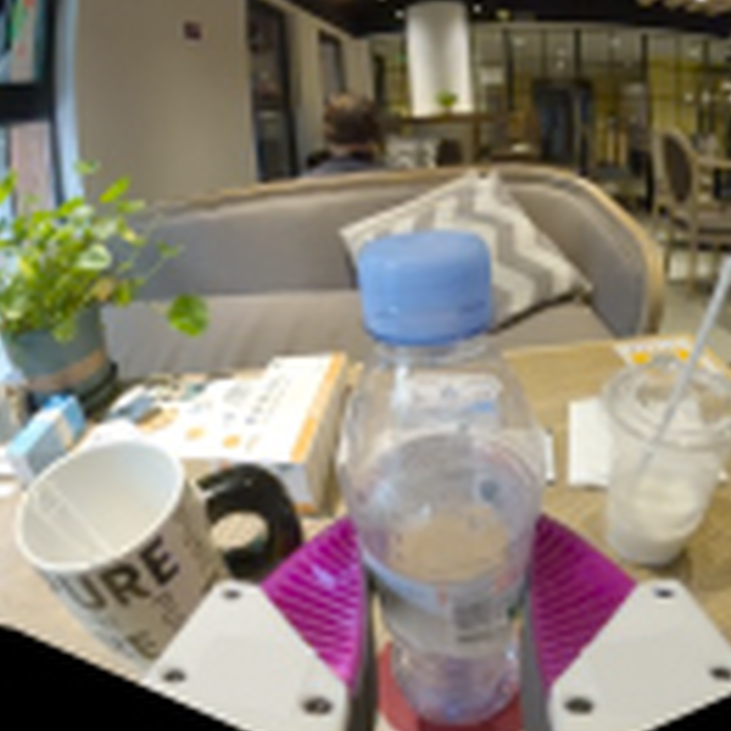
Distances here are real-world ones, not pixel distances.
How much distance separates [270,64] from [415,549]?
14.269 feet

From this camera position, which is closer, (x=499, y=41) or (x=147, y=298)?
(x=147, y=298)

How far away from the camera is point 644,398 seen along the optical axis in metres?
0.23

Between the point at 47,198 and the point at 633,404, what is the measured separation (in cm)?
203.4

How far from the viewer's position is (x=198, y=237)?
4.768ft

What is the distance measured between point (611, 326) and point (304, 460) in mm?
949

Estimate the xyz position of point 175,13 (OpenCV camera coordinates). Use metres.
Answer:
(-1.161, -1.865, 2.001)

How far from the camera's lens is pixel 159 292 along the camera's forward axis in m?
1.53

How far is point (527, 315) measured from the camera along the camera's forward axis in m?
1.11

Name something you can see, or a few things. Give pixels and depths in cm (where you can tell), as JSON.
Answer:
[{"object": "potted plant", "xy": [47, 276], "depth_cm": 43.3}, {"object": "grey sofa", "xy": [253, 259], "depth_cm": 145.1}, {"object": "empty clear glass", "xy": [661, 465]}, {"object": "open book", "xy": [237, 421]}, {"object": "clear plastic water bottle", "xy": [443, 460]}]

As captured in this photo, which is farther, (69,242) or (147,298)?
(147,298)

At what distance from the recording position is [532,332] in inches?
41.14

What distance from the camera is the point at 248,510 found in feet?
0.70

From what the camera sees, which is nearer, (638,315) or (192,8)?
(638,315)

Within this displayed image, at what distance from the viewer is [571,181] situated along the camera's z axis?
3.955 ft

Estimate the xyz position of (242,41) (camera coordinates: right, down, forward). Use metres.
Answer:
(-0.991, -2.260, 2.856)

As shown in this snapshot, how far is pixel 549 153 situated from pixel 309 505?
6.04 metres

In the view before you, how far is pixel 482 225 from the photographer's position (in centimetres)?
114.2
